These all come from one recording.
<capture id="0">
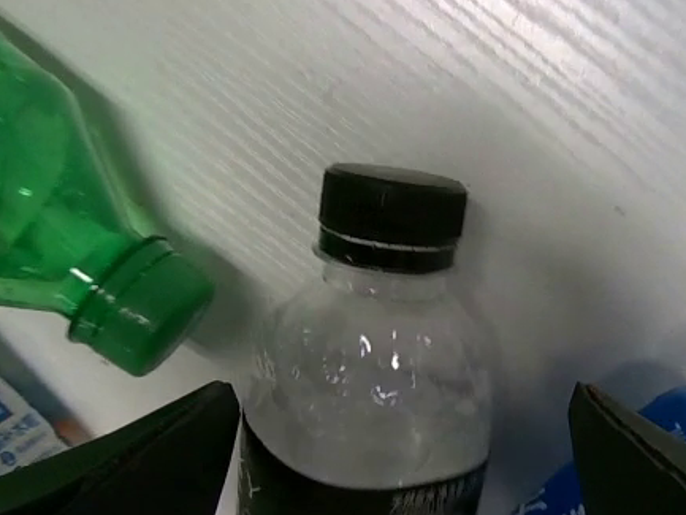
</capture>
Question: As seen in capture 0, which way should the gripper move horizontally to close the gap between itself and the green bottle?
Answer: left

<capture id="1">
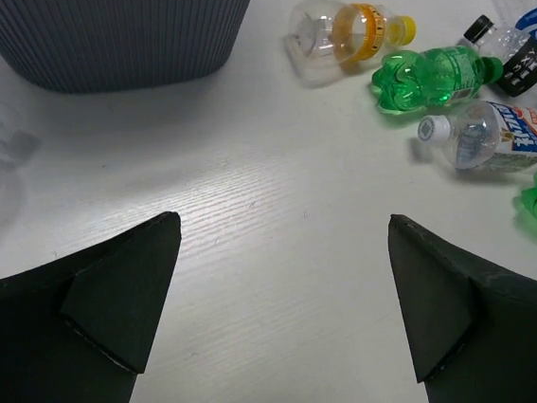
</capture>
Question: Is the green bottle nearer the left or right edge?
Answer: right

